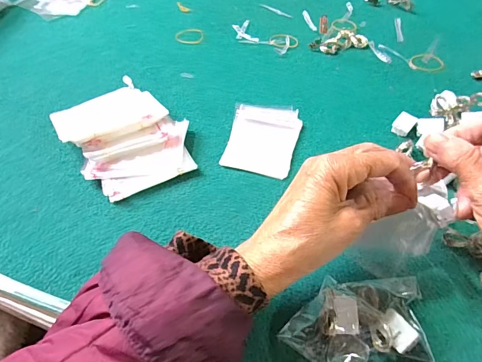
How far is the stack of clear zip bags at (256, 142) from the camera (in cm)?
41.9
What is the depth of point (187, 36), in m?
0.57
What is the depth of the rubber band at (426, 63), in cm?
50.7
